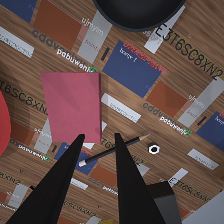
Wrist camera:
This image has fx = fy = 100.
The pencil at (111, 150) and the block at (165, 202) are 13 cm apart.
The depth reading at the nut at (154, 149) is 16 cm.
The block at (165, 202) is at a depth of 17 cm.
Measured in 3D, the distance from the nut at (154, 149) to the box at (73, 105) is 15 cm.
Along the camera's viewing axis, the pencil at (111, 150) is 16 cm out.
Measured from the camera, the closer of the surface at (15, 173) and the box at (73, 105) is the box at (73, 105).
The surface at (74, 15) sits 12 cm from the camera.
